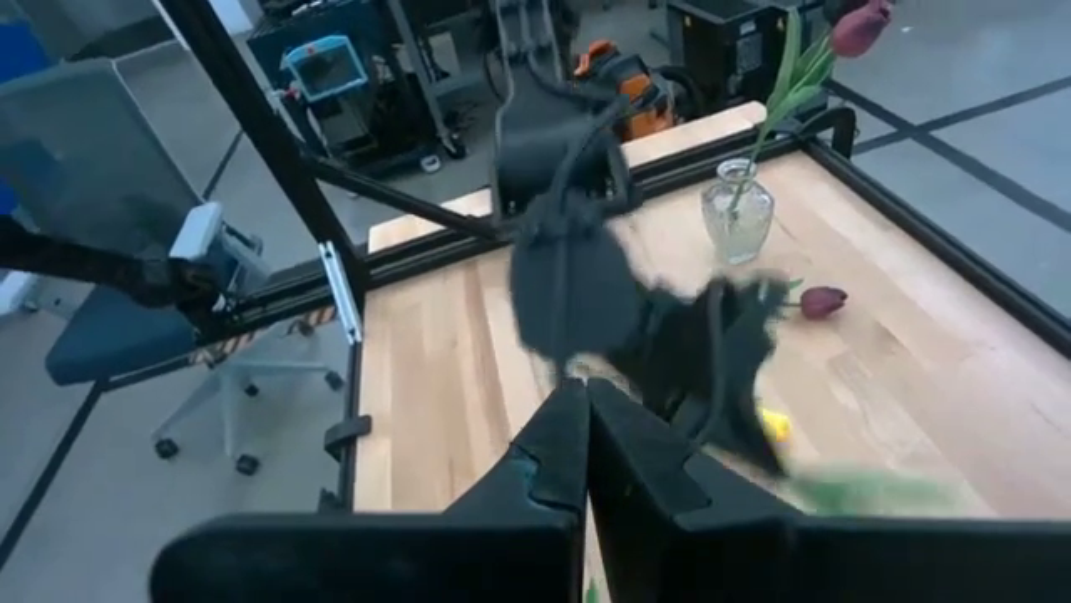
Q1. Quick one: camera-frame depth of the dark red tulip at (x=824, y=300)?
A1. It's roughly 592 millimeters from the lens.

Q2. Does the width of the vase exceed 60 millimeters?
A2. yes

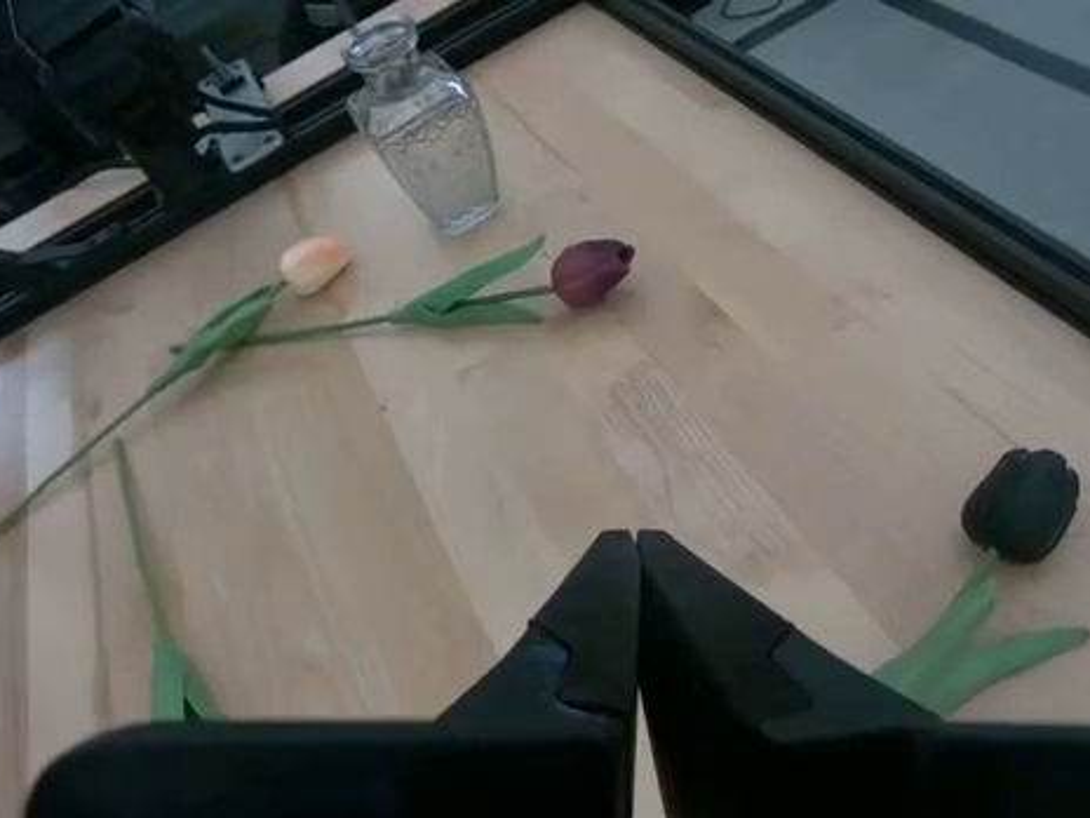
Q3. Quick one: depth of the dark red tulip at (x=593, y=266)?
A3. It's roughly 415 millimeters from the lens.

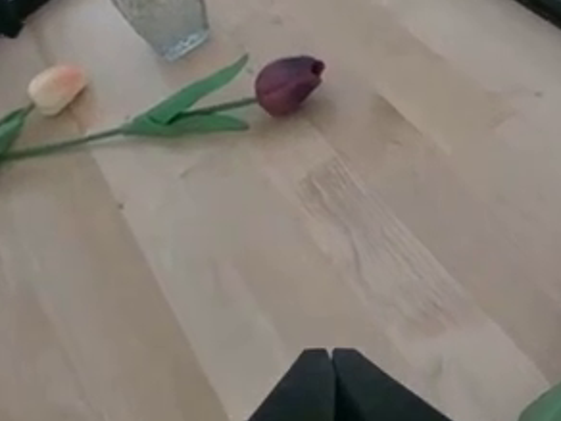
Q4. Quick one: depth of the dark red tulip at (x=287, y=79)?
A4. It's roughly 403 millimeters from the lens.

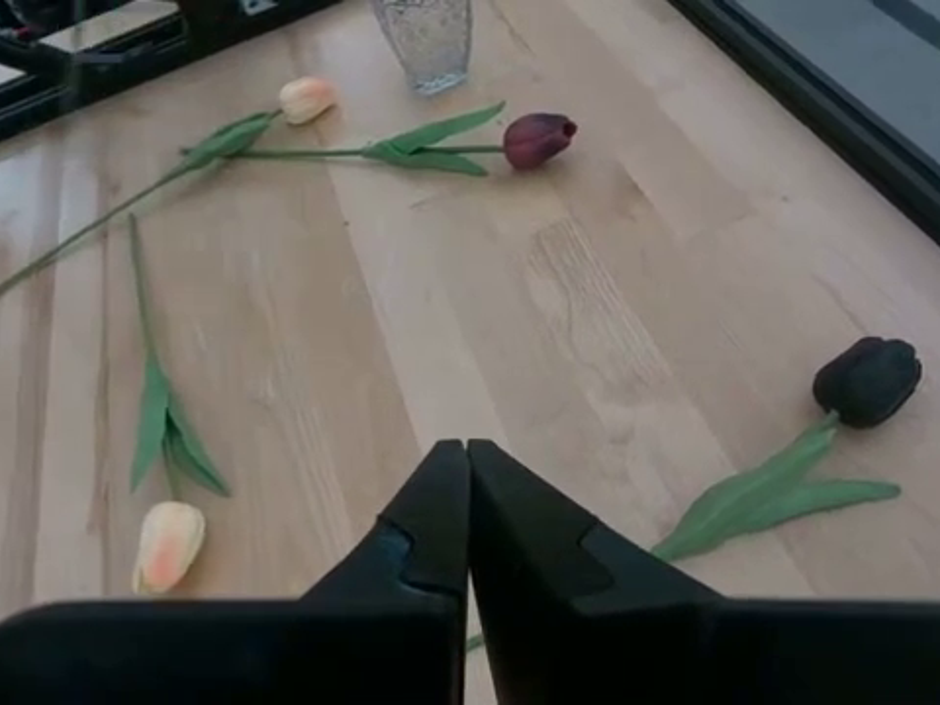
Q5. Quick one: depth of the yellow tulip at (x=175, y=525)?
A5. It's roughly 327 millimeters from the lens.

